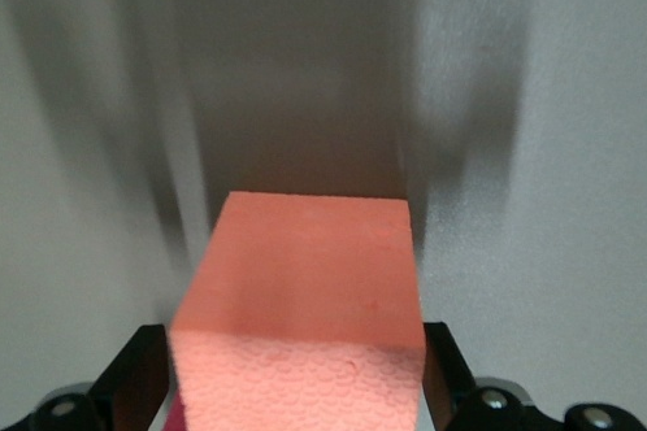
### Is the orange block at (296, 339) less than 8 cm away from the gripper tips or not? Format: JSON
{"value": true}

